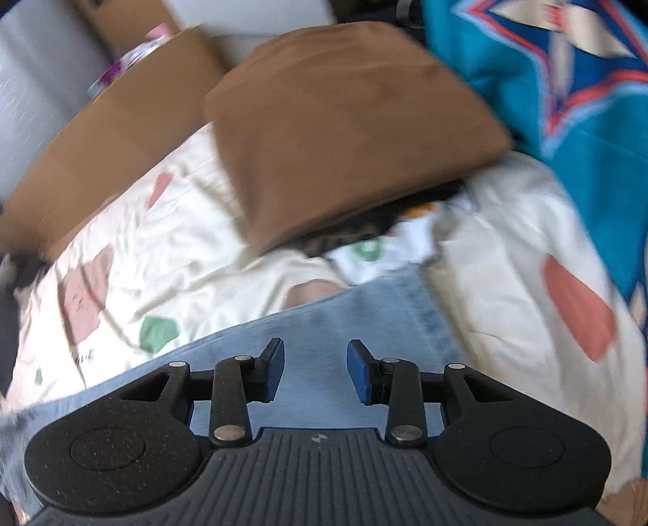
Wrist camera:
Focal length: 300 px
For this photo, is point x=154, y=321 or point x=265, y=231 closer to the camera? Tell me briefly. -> Point x=265, y=231 is nearer.
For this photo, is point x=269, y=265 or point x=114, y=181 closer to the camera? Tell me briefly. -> Point x=269, y=265 is nearer.
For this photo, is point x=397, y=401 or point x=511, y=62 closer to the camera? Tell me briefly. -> Point x=397, y=401 is nearer.
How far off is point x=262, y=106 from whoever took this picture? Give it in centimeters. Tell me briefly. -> 27.2 cm or so.
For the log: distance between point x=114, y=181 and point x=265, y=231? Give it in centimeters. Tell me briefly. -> They're about 51.4 cm apart.
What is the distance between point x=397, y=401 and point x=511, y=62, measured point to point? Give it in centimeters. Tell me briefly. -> It comes to 30.0 cm.
